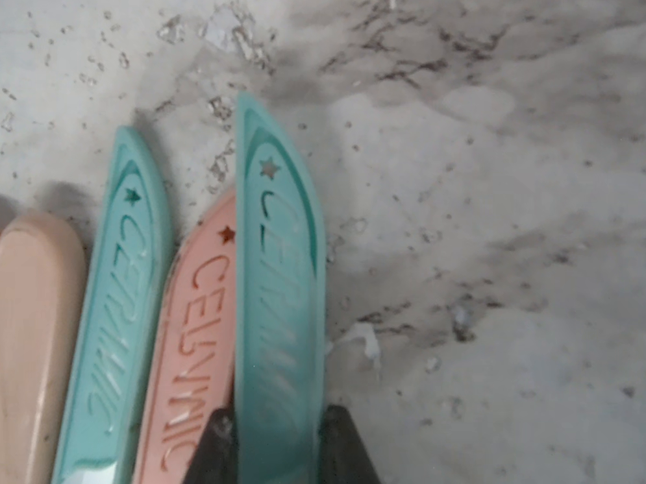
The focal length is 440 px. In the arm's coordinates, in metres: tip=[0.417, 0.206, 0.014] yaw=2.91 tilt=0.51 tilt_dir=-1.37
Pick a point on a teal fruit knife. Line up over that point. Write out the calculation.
Teal fruit knife: at (278, 304)
Where the gripper would land: (270, 435)
Gap right in the picture ≈ 0.003 m
Gap up in the picture ≈ 0.028 m
Picture right, in the arm's axes = (cos(yaw), sin(yaw)) = (cos(2.91), sin(2.91)) = (-0.973, 0.230)
Picture up, in the arm's axes = (-sin(yaw), cos(yaw)) = (-0.230, -0.973)
Move = gap right × picture right + gap up × picture up = 0.003 × (-0.973, 0.230) + 0.028 × (-0.230, -0.973) = (-0.009, -0.027) m
Goal = tip + move = (0.417, 0.206) + (-0.009, -0.027) = (0.408, 0.179) m
Distance to move = √((-0.009)² + (-0.027)²) = 0.028 m
Lined up before the move (within 0.02 m)? 0.028 ≥ 0.02, so no
